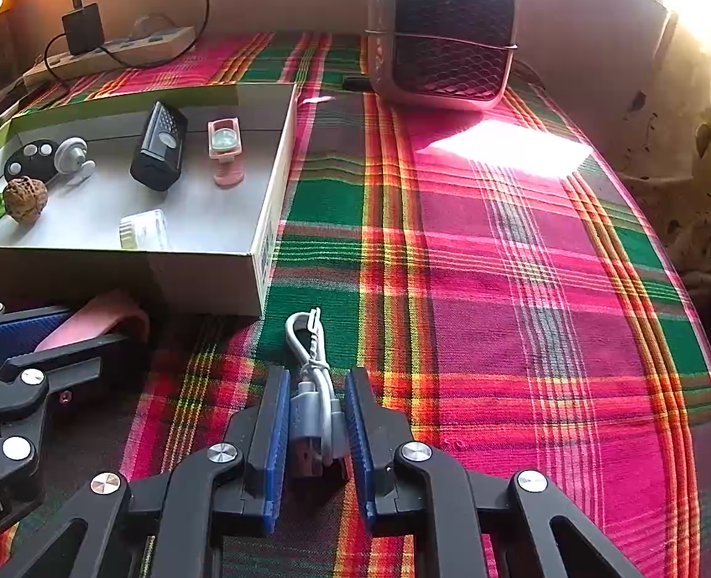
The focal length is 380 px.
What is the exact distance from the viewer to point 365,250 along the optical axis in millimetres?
171

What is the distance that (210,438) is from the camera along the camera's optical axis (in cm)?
11.3

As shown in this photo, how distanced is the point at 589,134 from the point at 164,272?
0.639m

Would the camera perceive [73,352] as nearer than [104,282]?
Yes

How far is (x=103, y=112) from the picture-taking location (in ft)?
0.663

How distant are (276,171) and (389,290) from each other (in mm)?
68

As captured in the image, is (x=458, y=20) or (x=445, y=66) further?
(x=445, y=66)

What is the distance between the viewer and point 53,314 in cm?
10.5

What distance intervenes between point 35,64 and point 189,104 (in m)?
0.554

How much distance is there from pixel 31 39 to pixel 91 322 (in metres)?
0.677

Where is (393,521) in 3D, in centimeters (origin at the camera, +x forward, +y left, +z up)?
(6.8, -0.9, -4.7)

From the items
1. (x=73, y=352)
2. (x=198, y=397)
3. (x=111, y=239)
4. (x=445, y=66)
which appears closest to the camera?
(x=73, y=352)

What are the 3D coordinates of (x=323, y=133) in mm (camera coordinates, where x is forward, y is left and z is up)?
(239, 20, 104)

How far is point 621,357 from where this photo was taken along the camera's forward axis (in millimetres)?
149

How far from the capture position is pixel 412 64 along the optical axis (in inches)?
9.48

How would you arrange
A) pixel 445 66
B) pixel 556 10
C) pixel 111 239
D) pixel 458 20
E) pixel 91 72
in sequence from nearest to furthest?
pixel 111 239 < pixel 458 20 < pixel 445 66 < pixel 91 72 < pixel 556 10

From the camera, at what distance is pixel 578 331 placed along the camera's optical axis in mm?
156

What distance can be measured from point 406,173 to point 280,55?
0.839 ft

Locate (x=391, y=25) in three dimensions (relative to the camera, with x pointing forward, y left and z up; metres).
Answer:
(0.221, -0.030, 0.184)

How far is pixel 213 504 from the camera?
0.207 ft

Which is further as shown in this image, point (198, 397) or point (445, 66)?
point (445, 66)

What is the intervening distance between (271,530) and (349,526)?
0.149 ft

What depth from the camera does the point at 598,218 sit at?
21.6cm
